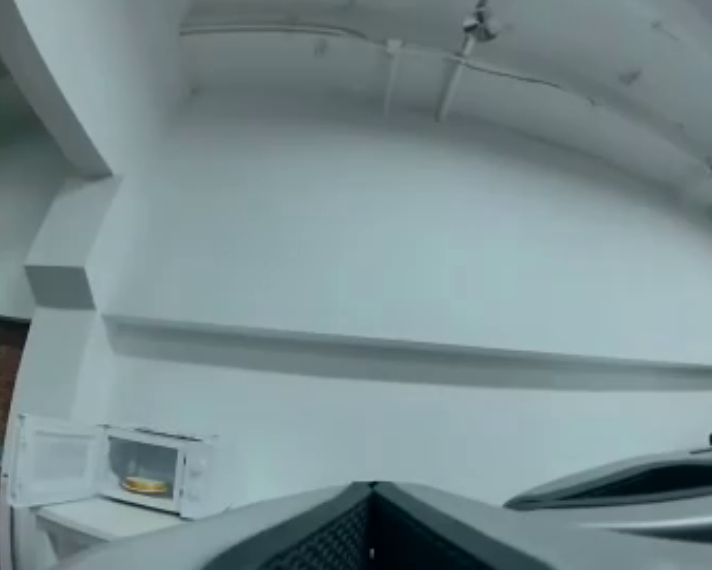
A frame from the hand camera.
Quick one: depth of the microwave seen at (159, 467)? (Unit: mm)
1080 mm.
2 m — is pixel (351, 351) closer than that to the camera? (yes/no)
Yes.
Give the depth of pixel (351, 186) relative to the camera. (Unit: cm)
169.5 cm.
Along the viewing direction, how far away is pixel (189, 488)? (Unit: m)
0.821 m.
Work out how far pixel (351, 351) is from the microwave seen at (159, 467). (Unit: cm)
98.0 cm.
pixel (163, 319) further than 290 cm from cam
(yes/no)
No.
